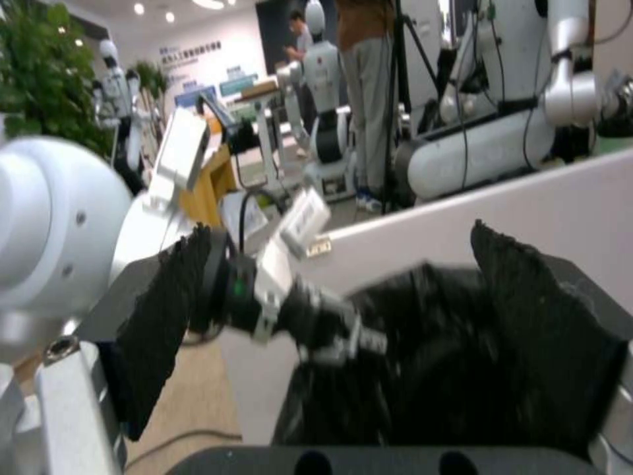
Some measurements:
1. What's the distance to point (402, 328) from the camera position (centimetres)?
32.2 cm
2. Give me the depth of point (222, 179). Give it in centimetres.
225.2 cm
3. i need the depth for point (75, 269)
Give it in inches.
8.5 in
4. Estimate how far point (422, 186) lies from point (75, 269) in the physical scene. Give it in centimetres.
101.7 cm
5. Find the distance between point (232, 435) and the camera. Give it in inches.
32.3 in
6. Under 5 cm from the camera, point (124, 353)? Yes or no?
no
